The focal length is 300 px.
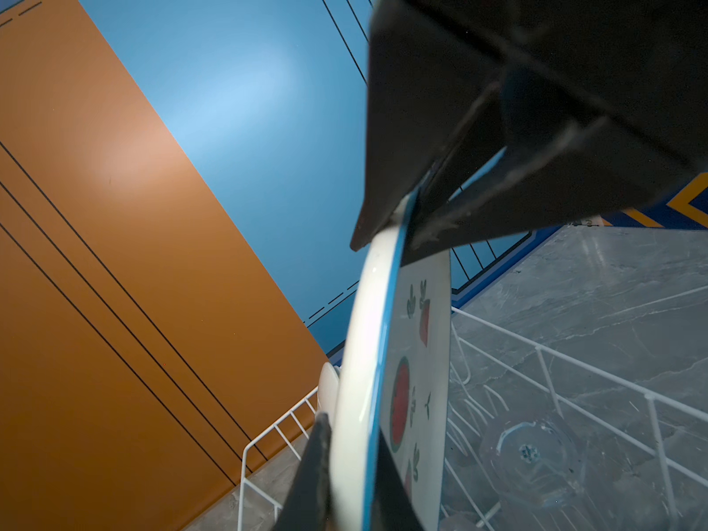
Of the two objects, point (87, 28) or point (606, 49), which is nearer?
point (606, 49)

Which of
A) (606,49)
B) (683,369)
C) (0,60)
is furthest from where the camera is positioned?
(0,60)

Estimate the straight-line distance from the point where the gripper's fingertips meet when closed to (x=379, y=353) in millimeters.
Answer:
36

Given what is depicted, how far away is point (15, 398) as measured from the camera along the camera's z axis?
46.7cm

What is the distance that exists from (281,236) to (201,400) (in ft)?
1.03

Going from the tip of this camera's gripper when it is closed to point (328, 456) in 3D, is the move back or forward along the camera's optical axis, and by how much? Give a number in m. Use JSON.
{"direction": "back", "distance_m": 0.026}

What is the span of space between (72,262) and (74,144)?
16.9 centimetres

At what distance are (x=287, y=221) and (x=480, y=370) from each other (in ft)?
1.25

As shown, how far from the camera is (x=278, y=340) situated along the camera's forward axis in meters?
0.55

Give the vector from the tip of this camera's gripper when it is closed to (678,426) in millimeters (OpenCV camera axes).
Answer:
(288, 83, 177)

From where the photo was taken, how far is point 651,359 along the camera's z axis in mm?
328

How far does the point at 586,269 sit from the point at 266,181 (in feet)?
1.78

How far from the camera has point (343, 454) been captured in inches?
2.62

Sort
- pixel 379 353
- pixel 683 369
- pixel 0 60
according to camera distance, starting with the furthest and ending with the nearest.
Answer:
1. pixel 0 60
2. pixel 683 369
3. pixel 379 353

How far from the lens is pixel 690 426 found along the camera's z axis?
26.7 cm

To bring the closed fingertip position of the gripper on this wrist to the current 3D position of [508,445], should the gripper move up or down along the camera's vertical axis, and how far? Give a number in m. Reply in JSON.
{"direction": "down", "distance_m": 0.073}

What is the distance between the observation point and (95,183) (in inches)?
17.69

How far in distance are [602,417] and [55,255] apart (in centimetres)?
74.7

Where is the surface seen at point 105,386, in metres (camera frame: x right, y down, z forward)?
(-0.421, 0.192, 0.496)

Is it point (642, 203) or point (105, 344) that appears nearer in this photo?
point (642, 203)

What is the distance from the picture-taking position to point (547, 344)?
41.3 cm

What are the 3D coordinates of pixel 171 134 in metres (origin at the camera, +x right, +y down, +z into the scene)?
(-0.291, -0.196, 0.464)

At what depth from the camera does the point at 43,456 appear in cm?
48.9

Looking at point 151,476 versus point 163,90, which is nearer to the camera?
point 163,90

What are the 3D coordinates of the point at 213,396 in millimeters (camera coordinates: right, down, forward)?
(-258, 223, 541)

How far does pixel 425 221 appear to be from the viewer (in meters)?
0.09

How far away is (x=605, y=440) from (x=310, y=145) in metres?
0.52
